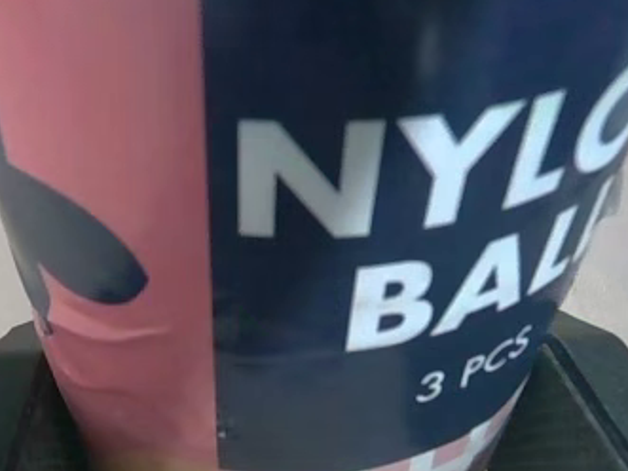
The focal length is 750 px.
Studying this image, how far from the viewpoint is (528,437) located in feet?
0.247

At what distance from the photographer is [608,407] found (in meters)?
0.067

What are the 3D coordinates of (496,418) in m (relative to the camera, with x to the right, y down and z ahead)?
(0.016, 0.016, 0.066)

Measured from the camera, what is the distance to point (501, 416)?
2.64 inches

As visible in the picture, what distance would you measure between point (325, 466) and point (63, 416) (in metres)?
0.027

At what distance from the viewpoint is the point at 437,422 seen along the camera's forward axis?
0.061m

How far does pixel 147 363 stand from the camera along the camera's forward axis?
56 millimetres

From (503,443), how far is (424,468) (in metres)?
0.019

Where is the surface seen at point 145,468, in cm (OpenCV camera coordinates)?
(-1.5, 2.1, 6.4)

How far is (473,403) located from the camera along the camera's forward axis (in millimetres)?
62

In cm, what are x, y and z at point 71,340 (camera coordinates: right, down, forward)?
(-2.0, 0.8, 5.8)

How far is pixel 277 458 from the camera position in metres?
0.060

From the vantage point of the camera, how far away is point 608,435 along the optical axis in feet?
0.214

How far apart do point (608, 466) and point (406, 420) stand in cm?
1.8

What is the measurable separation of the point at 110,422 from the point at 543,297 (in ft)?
0.120

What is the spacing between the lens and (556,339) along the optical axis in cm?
7.5

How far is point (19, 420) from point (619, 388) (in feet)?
0.175
